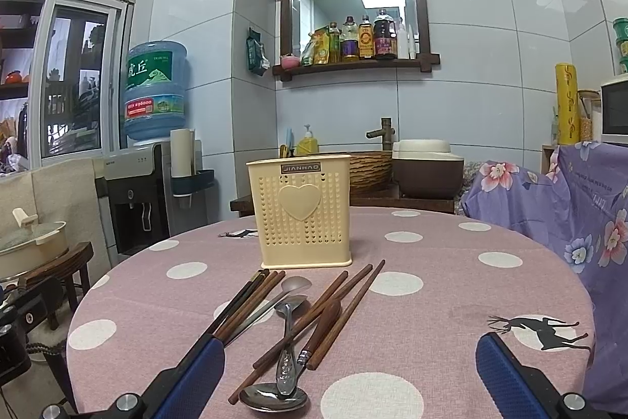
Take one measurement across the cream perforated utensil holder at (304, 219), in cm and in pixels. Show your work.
True size: about 12.9 cm
Edges: (255, 214), (348, 209)
Size in pixels = sqrt((348 - 255)^2 + (214 - 209)^2) = 93 px
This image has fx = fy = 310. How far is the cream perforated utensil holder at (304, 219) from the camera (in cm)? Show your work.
Depth = focal length * true size / size in pixels = 310 * 12.9 / 93 = 43.0 cm
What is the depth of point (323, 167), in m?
0.402
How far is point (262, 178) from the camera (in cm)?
40.3
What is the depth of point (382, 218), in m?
0.723
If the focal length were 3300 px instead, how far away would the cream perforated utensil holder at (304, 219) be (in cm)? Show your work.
Depth = focal length * true size / size in pixels = 3300 * 12.9 / 93 = 457.7 cm
